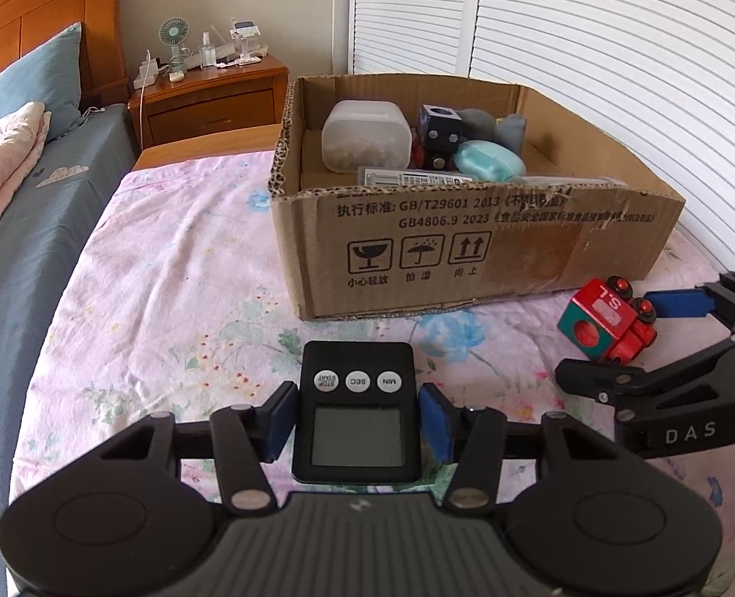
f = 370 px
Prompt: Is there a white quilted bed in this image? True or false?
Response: false

Prompt: What distance is the cardboard box near [464, 248] from the camera at, in millimeters?
Response: 169 millimetres

Prompt: Where in the image can you see the black digital timer?
Response: [357, 412]

